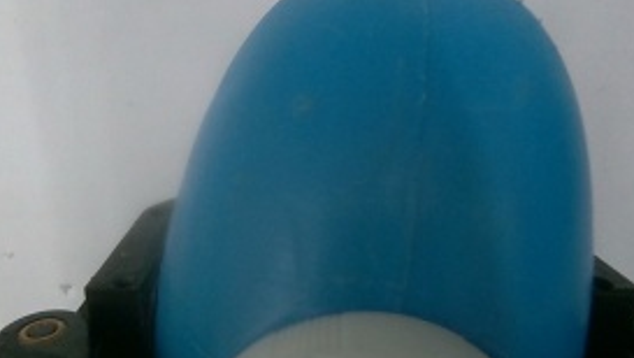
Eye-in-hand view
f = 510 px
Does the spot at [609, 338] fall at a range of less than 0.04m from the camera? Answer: nope
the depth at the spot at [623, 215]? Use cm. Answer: Roughly 21.6cm.
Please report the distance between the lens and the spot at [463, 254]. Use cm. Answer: The depth is 7.0cm.
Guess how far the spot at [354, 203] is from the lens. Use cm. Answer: Its depth is about 6.9cm.
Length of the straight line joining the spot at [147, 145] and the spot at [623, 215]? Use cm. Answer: Around 19.7cm, point to point.
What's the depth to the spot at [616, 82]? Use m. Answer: It's about 0.204m away.
